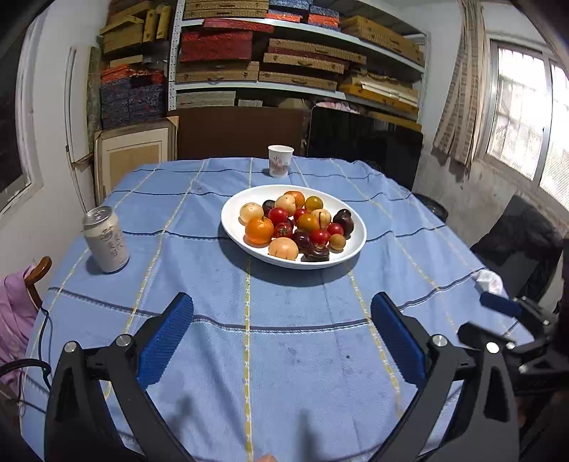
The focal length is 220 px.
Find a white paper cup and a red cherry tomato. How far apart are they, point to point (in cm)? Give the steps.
White paper cup: pixel (279, 154), depth ≈ 56.7 cm
Red cherry tomato: pixel (319, 236), depth ≈ 34.6 cm
Offset in the image plane ≈ 22.8 cm
Depth offset = 56.7 − 34.6 = 22.1 cm
Total distance = √(offset in the image plane² + depth offset²) = √(22.8² + 22.1²) = 31.8 cm
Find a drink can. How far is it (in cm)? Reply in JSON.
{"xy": [101, 230], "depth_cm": 22.7}
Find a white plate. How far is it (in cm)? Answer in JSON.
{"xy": [258, 194], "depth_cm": 45.0}
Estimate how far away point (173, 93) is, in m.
1.063
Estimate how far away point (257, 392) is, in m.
0.172
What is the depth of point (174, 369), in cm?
17.7
